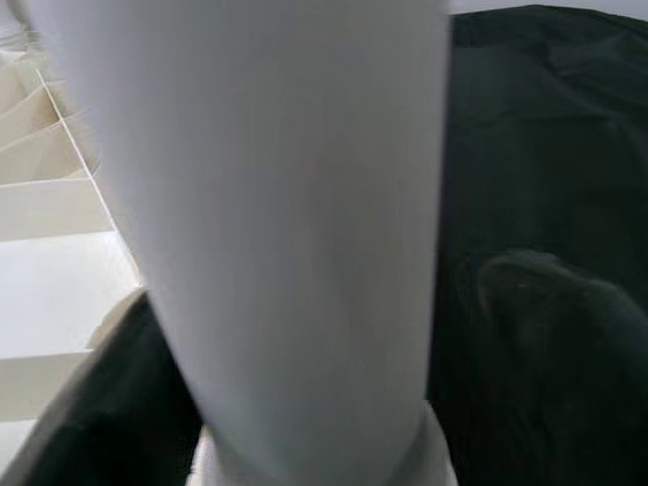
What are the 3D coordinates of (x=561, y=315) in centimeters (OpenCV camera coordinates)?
(3.7, 1.1, 7.1)

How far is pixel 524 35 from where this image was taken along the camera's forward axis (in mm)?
401

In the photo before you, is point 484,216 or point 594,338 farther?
point 484,216

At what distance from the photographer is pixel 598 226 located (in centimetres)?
20.4

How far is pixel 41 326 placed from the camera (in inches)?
7.16

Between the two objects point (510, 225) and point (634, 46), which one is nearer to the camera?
point (510, 225)

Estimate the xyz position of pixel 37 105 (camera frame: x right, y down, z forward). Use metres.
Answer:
(-0.216, -0.104, 0.341)

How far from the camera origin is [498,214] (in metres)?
0.21

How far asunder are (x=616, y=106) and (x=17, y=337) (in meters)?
0.36

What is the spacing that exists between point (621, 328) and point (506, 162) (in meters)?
0.21

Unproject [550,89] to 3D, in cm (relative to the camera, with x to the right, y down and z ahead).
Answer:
(16.2, -11.0, 32.3)

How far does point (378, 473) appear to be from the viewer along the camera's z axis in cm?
6.6

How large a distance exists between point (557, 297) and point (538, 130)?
240 mm

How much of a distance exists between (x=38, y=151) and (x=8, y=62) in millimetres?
229

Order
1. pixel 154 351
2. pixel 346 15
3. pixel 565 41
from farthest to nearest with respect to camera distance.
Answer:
pixel 565 41
pixel 154 351
pixel 346 15

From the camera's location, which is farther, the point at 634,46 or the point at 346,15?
the point at 634,46

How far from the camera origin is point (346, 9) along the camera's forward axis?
1.63 inches

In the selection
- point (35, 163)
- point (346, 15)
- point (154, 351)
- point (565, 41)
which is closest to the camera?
point (346, 15)

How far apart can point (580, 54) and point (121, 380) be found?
423 millimetres

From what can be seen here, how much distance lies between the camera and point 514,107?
306 mm

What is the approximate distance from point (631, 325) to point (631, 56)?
0.39m

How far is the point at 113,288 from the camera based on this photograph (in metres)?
0.20

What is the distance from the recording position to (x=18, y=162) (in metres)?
0.27
